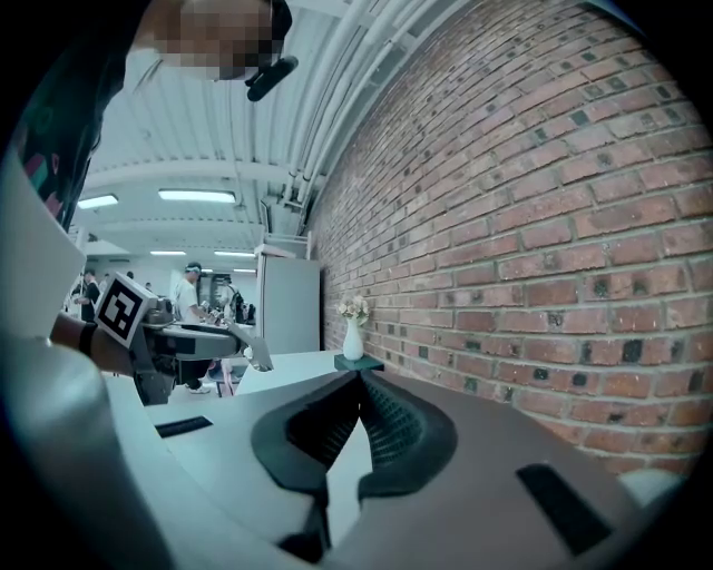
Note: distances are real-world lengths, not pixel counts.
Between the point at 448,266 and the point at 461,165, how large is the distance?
1.077ft

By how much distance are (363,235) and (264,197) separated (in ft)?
8.364

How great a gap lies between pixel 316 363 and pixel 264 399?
0.976 meters

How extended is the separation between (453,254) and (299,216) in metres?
3.002

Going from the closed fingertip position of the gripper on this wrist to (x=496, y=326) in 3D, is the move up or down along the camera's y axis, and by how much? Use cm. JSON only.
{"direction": "down", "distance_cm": 4.5}

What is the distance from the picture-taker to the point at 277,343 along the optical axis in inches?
53.91

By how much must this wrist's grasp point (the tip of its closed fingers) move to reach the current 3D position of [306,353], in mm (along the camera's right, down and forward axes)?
(-370, 432, 1035)

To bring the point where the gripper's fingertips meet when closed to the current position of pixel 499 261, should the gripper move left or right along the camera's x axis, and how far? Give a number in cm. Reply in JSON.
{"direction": "right", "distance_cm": 34.9}

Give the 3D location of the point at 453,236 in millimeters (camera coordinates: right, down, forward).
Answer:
(285, -151, 456)

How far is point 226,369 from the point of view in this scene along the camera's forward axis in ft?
4.002

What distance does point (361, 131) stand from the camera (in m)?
1.091

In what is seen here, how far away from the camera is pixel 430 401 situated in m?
0.071

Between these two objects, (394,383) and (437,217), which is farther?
(437,217)

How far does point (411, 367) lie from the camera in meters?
0.585

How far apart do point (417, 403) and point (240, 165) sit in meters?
2.944

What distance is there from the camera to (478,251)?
38.9 centimetres

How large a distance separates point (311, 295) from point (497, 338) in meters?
1.475

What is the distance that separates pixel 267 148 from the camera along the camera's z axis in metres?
1.669

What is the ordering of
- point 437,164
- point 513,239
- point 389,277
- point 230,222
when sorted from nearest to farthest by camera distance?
1. point 513,239
2. point 437,164
3. point 389,277
4. point 230,222

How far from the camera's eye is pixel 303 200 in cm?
228.4

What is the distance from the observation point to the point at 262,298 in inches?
52.93

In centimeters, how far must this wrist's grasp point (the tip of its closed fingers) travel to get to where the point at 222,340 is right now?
17.1

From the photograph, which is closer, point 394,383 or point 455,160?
point 394,383

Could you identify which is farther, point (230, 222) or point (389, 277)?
point (230, 222)

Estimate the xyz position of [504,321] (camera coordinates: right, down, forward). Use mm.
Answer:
(343, 82, 322)

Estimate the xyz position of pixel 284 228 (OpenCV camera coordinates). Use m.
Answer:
(-1.594, -1.240, 3.326)

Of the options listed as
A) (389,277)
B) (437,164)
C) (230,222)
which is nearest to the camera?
(437,164)
